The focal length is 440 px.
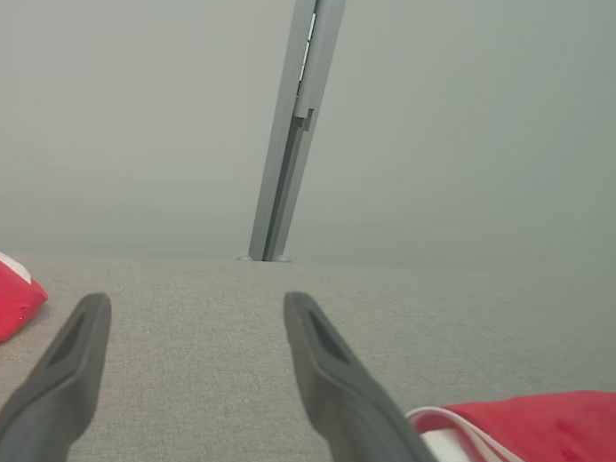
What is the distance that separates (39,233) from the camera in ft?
2.114

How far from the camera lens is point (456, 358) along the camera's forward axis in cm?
36.9

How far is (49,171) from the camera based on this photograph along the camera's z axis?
612 mm

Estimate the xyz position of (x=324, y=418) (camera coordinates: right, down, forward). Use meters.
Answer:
(0.003, 0.034, 0.081)

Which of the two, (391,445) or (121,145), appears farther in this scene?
(121,145)

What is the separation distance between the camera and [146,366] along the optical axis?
0.885 feet

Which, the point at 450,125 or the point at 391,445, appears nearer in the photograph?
the point at 391,445

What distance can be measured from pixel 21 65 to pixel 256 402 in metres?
0.570

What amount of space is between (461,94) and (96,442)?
0.770 meters

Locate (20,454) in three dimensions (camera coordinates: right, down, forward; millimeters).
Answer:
(-40, 32, 54)

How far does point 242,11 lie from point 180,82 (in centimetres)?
13.0

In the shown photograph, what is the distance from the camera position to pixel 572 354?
42.6 centimetres

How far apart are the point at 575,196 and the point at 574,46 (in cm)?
28.8

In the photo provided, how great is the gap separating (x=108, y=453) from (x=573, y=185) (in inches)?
38.50

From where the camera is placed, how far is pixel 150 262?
0.414 meters

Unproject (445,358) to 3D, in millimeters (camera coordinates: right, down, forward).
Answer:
(103, 98, 365)

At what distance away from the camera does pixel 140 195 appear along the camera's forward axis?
680mm

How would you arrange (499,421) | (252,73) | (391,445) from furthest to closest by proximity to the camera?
(252,73)
(499,421)
(391,445)

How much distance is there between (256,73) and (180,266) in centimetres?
36.8

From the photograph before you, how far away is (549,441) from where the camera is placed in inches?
9.84

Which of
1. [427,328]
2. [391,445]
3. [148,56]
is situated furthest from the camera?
[148,56]

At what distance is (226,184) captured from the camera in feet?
2.373

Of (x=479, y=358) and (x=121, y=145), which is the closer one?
(x=479, y=358)
